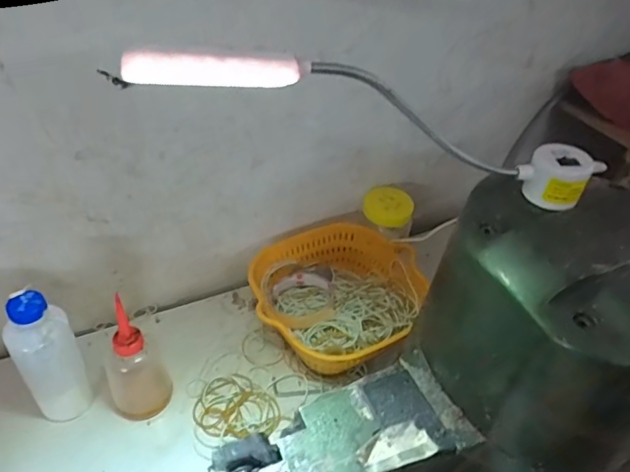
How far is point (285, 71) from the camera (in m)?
0.267
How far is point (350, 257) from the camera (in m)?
0.609
